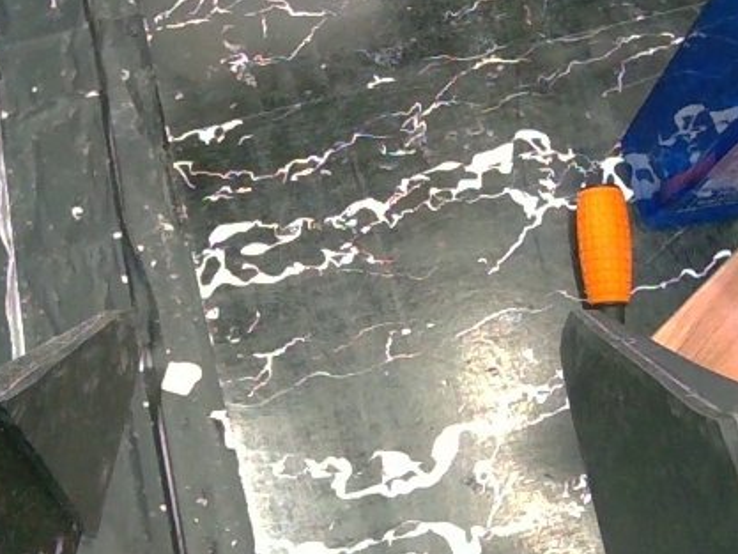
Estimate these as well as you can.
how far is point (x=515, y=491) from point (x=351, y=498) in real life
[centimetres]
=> 8.3 centimetres
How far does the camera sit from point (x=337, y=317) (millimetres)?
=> 423 millimetres
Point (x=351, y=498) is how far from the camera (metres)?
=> 0.397 metres
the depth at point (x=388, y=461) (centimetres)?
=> 40.2 centimetres
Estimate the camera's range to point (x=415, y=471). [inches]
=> 15.7 inches
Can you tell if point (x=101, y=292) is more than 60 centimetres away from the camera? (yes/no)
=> No
